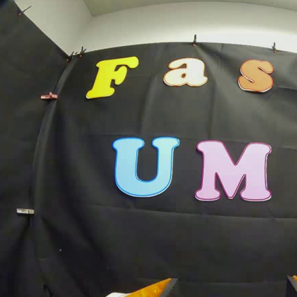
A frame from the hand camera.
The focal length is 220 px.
Find the distance between the spot at pixel <276, 185> and the camera. No need to be exact. Reply in plain English. Answer: Looks like 0.85m.
The spot at pixel <109, 185>: less than 0.6m from camera? Return a boolean. Answer: False
I'm wondering how far the spot at pixel <204, 295> is from the spot at pixel <109, 185>. No need to be exact. Reply in plain English. Answer: Close to 0.74m.
What depth does the camera see the spot at pixel <287, 147> at? No need to be exact. Reply in plain English. Answer: Roughly 0.90m from the viewpoint.
Could you estimate how far the spot at pixel <204, 295> is from the camera? No need to be exact. Reply in plain English. Answer: Looks like 0.77m.
Work out how far the spot at pixel <276, 153> is from the camera's viewpoint. No need to be exact. Reply in plain English. Answer: Roughly 0.90m.
